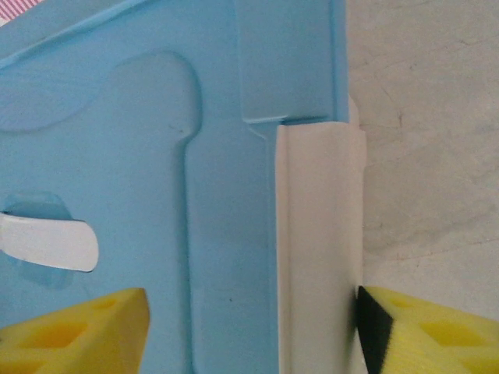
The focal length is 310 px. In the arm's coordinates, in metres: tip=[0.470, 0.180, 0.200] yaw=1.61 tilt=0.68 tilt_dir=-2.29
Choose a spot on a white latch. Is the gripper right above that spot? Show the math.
White latch: at (316, 234)
Where the gripper would land: (361, 227)
Offset right in the picture ≈ 0.019 m (measured parallel to the ground, though from here the point appears left of the landing spot)
Offset up in the picture ≈ 0.021 m (measured parallel to the ground, though from here the point appears below the landing spot)
Picture right, in the arm's axes = (cos(yaw), sin(yaw)) = (cos(1.61), sin(1.61)) = (-0.039, 0.999)
Picture up, in the arm's axes = (-sin(yaw), cos(yaw)) = (-0.999, -0.039)
Move = offset right × picture right + offset up × picture up = 0.019 × (-0.039, 0.999) + 0.021 × (-0.999, -0.039) = (-0.022, 0.018) m
New position = tip + move = (0.470, 0.180) + (-0.022, 0.018) = (0.448, 0.198) m
Length of the move = √((-0.022)² + 0.018²) = 0.028 m
Lined up (within 0.02 m)? 0.028 ≥ 0.02, so no
